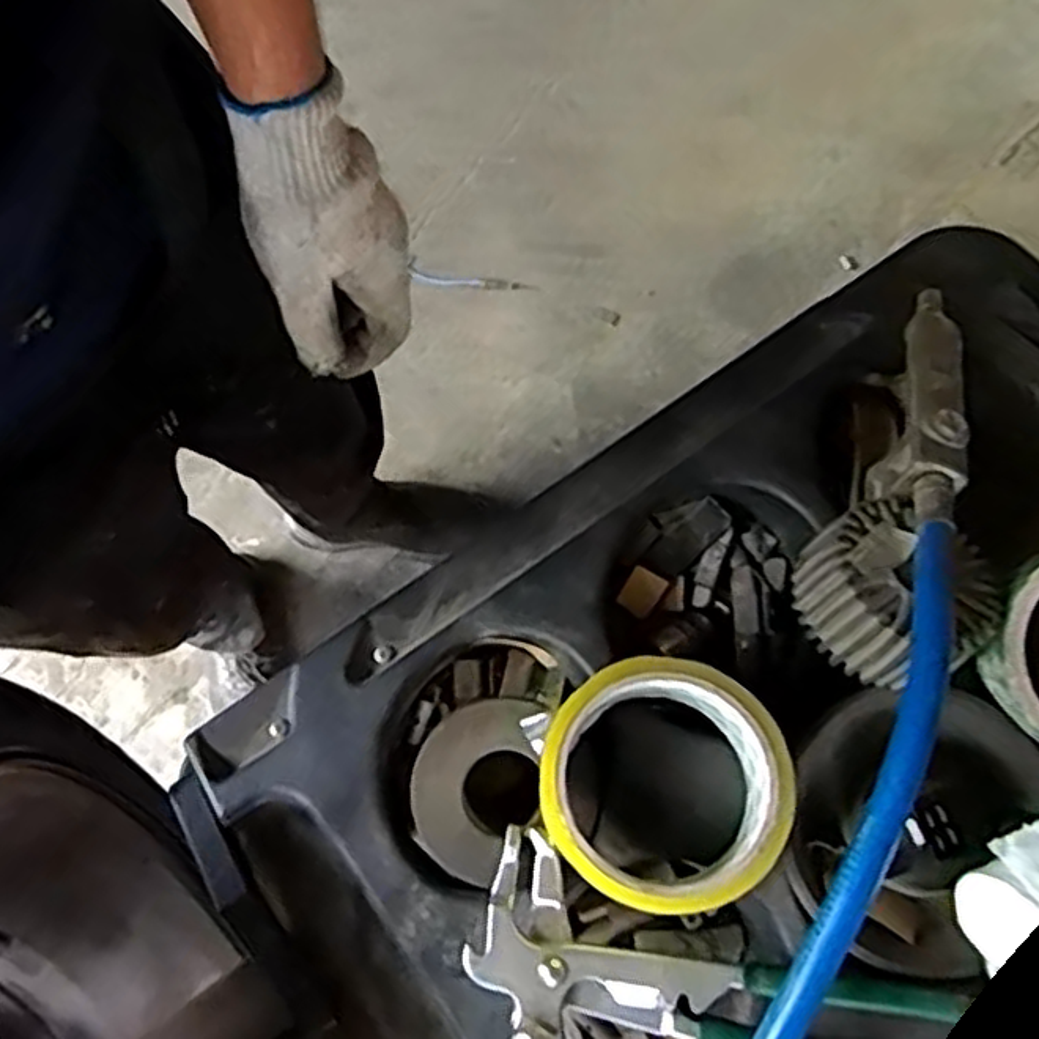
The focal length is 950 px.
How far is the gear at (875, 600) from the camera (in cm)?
37.7
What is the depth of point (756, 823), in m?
0.350
